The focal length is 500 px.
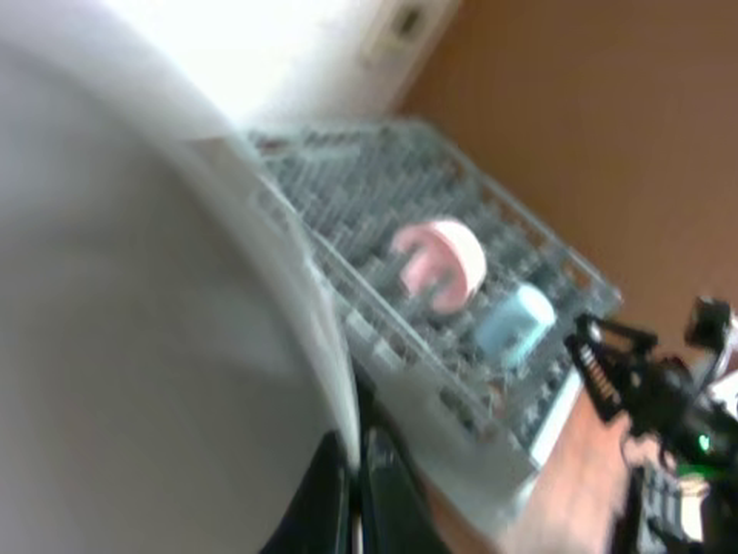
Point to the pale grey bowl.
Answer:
(69, 308)

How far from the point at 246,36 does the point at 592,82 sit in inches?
21.87

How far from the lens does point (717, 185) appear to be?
2.537 feet

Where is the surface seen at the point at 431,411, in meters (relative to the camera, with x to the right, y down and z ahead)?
(0.059, 0.128, 0.477)

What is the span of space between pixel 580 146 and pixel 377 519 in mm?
902

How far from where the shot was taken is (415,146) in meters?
0.885

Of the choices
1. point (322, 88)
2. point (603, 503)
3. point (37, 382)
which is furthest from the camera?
point (322, 88)

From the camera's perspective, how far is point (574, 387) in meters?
0.662

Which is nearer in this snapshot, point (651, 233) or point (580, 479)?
point (580, 479)

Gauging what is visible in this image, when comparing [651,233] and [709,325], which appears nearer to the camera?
[709,325]

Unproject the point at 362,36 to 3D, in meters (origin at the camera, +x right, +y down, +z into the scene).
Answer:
(-0.012, -0.388, 0.803)

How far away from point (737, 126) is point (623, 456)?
1.673ft

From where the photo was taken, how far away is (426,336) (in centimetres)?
60.5

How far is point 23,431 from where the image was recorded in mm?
127

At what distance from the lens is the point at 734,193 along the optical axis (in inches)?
30.16

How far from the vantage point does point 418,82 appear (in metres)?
1.002

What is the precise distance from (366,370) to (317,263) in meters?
0.119

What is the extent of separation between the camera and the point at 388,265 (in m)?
0.616
